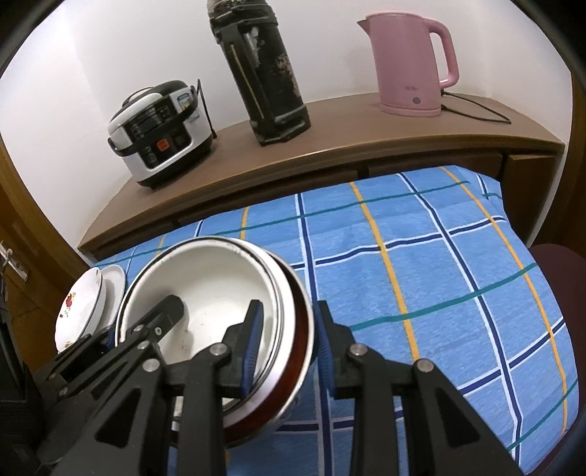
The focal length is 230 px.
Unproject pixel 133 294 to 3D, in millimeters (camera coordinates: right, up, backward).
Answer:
(-102, -30, -123)

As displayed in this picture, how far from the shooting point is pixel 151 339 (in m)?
0.09

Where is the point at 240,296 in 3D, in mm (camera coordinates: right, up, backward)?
(-31, -31, -148)

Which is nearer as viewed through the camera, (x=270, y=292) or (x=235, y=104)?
(x=270, y=292)

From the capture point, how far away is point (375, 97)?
1.580 ft

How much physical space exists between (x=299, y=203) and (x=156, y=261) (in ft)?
0.70

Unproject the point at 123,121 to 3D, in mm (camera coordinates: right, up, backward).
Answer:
(-305, 243, -286)

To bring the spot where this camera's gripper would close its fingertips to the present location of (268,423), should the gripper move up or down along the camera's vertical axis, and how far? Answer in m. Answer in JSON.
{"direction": "down", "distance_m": 0.031}

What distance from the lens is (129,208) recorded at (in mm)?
418

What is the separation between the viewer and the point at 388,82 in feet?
1.04

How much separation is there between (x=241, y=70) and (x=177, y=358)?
37.6 centimetres

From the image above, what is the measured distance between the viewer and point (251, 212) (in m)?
0.32

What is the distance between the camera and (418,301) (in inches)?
6.72

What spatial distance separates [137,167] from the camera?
1.204 ft

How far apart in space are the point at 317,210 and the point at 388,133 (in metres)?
0.18

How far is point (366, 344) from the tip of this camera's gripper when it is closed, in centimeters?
8.2

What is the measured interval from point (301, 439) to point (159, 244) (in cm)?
35.3

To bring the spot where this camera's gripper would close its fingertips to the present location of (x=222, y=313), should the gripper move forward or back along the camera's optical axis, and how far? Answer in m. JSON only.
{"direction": "forward", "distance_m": 0.021}

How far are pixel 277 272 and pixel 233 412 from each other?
0.228 feet

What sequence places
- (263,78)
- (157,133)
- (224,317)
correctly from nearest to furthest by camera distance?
(224,317) → (263,78) → (157,133)

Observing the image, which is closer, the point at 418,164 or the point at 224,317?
the point at 224,317

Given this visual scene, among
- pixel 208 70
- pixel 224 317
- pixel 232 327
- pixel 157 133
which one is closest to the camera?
pixel 232 327

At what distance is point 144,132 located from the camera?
319mm

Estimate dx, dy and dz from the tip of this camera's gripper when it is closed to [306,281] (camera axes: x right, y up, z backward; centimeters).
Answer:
(1.9, 0.6, -9.2)

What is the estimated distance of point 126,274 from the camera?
0.32 metres

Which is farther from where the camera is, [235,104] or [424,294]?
[235,104]

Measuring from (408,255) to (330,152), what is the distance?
0.613ft
